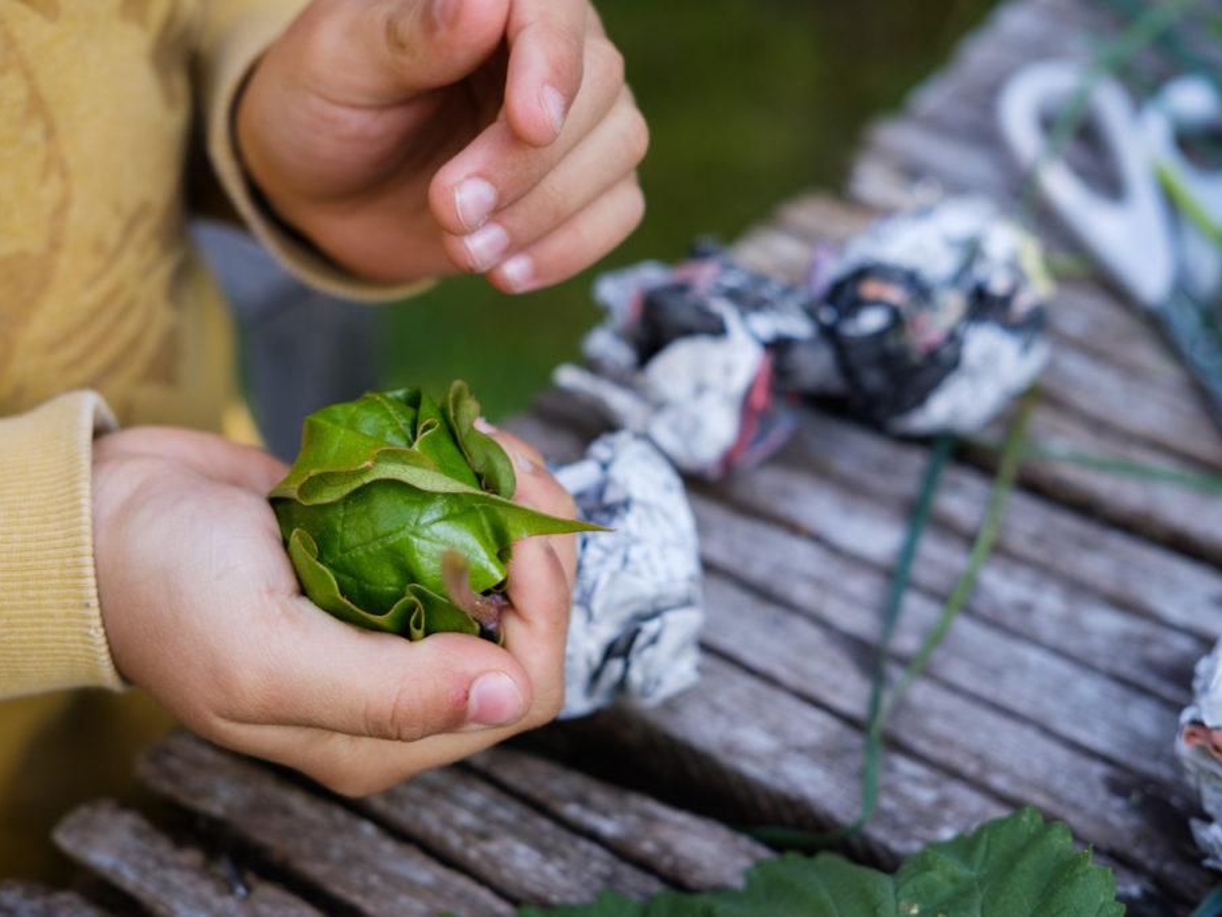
Prompt: How long is the crumpled paper with blue print located at (631, 578) at its longest point? Round it. Don't use digits.
Response: six centimetres

